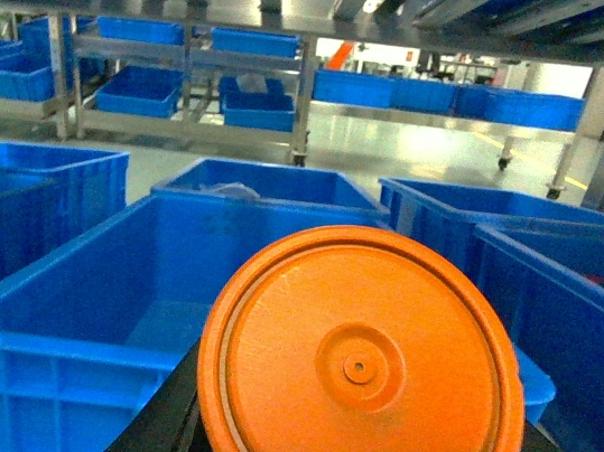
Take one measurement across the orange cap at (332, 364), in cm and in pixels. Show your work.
Physical span ≈ 4.6 cm
Opposite edges: (200, 364), (516, 364)
Span in the image = 516 - 200 = 316 px
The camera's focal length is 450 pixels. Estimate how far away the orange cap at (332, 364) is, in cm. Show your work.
Depth = focal length × physical span / span in the image = 450 × 4.6 / 316 = 6.6 cm
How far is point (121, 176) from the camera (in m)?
1.019
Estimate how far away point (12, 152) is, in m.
1.059
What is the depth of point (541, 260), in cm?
49.1
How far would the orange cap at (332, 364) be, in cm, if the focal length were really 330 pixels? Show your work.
Depth = focal length × physical span / span in the image = 330 × 4.6 / 316 = 4.8 cm
